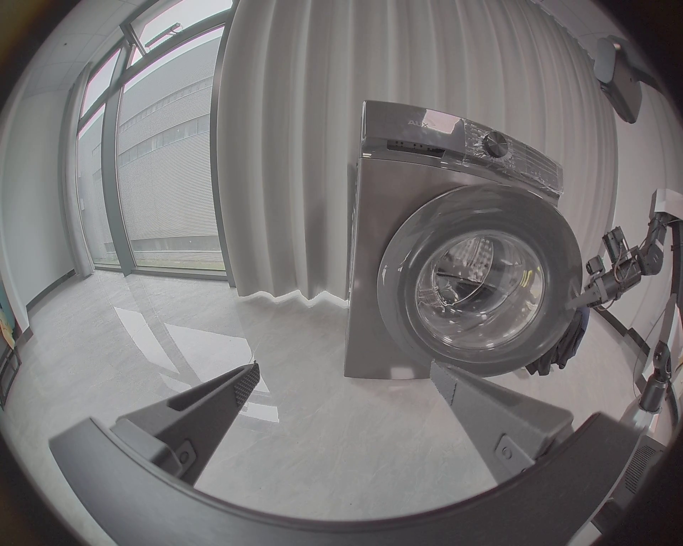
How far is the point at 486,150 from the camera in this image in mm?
283

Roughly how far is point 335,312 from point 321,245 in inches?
14.96

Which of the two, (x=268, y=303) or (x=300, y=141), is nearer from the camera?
(x=300, y=141)

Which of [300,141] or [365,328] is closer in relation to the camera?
[365,328]

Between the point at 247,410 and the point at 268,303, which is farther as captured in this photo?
the point at 268,303

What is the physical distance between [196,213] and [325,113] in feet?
3.45

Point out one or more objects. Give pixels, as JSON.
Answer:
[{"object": "tall window", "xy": [164, 143]}]

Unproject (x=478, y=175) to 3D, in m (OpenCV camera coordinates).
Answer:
(0.296, -0.211, 0.314)

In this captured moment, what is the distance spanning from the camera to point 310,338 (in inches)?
33.02

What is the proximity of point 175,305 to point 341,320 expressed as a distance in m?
1.08

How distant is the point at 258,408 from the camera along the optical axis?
0.51 meters

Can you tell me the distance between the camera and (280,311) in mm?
1003

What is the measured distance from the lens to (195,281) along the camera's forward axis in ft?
4.05

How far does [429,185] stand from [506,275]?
1.167 ft

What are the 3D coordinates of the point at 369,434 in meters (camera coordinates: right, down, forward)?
(0.088, 0.506, 0.461)

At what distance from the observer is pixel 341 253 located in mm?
950

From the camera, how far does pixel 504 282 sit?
0.43 metres

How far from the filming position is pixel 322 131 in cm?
72.2
